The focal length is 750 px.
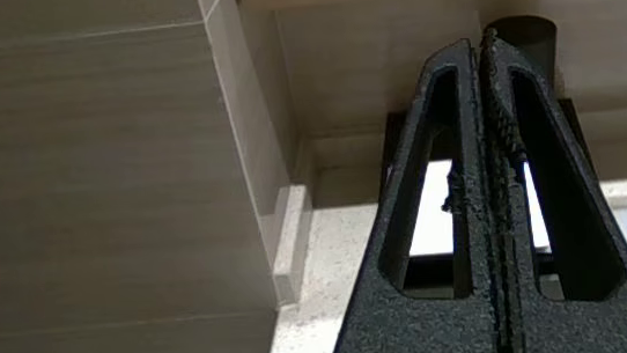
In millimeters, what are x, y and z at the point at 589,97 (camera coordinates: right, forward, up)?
(320, 839, 90)

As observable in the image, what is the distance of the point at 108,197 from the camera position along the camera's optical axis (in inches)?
27.01

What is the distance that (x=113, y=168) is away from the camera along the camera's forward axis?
2.188 ft

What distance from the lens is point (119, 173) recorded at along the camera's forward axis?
0.669 metres

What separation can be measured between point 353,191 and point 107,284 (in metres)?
0.287

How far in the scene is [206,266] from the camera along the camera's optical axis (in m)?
0.721

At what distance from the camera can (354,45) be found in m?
0.846

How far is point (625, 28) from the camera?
0.786 metres

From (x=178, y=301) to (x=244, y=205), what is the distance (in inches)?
5.32

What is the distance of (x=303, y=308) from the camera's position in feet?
2.433

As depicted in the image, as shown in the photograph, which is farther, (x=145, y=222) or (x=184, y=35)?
(x=145, y=222)

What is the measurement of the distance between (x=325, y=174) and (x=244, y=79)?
0.885ft

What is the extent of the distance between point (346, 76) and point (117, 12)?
34.4 centimetres

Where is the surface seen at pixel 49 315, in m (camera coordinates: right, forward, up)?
(-0.250, 0.778, -0.131)

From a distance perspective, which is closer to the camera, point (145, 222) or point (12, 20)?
point (12, 20)

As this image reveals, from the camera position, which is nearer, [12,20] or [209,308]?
[12,20]

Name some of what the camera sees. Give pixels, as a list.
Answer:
- box (433, 203)

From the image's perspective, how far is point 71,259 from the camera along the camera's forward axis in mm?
733
